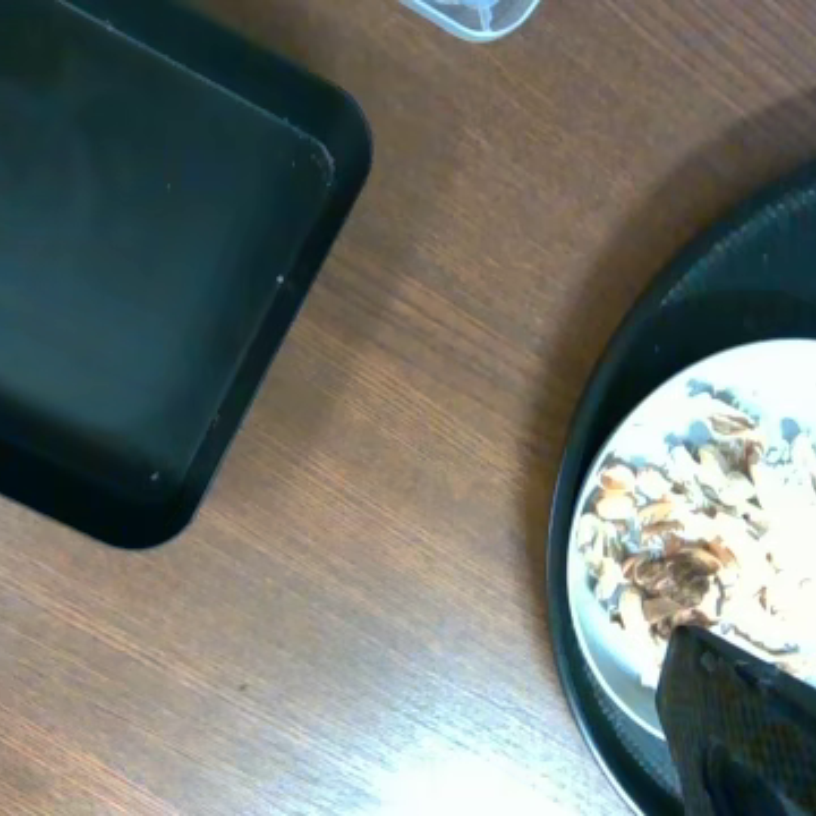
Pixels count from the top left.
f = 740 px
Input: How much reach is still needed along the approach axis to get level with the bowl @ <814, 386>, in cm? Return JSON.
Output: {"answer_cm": 22.4}
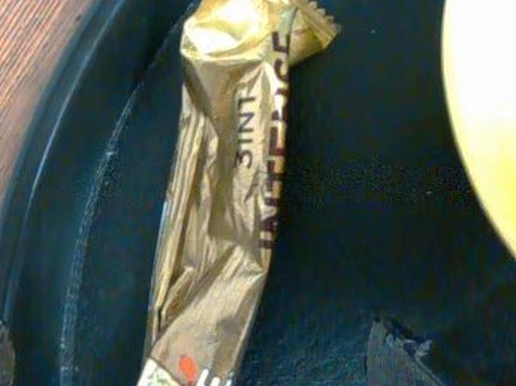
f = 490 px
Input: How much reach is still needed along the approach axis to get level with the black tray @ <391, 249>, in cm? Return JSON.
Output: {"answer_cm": 3.3}
